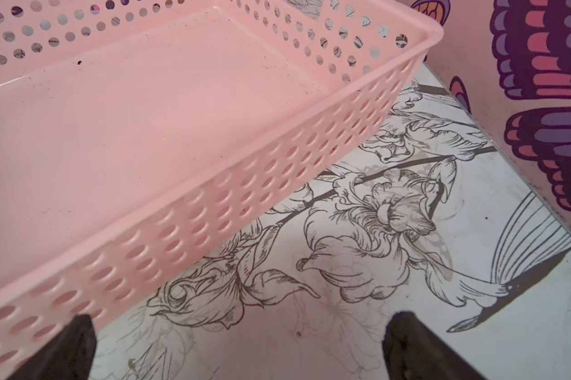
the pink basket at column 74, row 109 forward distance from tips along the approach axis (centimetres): 19
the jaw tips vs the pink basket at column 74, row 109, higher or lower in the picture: lower
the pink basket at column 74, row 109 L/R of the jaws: left
